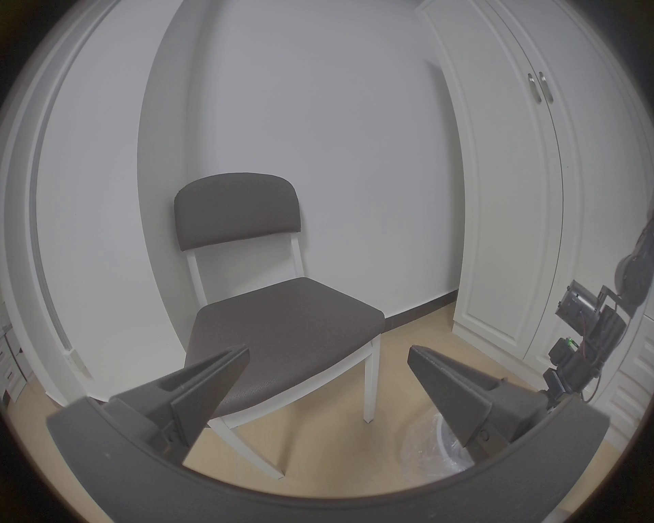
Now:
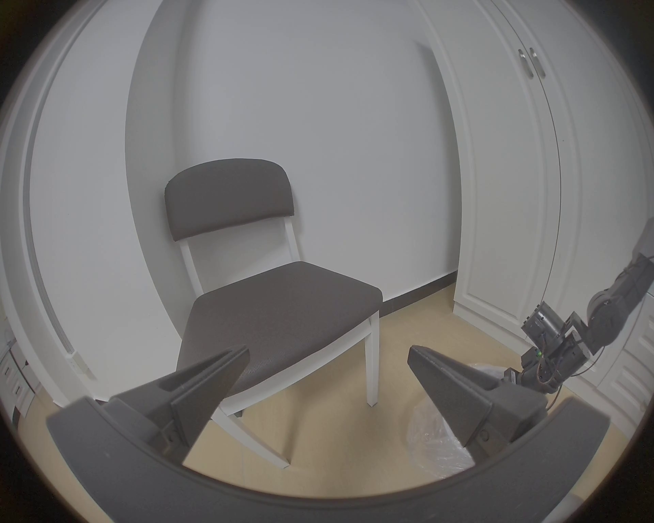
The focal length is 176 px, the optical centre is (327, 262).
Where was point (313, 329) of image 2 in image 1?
[317, 350]
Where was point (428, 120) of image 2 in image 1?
[434, 140]
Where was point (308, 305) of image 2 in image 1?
[312, 325]
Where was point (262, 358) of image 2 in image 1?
[267, 376]
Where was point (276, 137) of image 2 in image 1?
[286, 153]
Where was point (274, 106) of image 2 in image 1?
[285, 122]
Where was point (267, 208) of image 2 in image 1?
[275, 224]
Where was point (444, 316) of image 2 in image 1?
[443, 335]
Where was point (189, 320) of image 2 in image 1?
[193, 331]
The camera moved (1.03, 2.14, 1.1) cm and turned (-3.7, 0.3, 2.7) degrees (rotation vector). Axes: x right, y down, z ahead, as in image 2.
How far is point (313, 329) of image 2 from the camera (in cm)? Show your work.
In image 1: (317, 350)
Lens distortion: small
Without the rotation = (317, 350) rotated by (3.7, -0.3, -2.7) degrees = (320, 337)
Disparity in y = 337 - 329 = 8 px, too small to triangulate
Depth ~ 26.2 cm
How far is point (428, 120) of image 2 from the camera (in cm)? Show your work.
In image 1: (434, 140)
Lens distortion: too large to triangulate
Depth ~ 68.8 cm
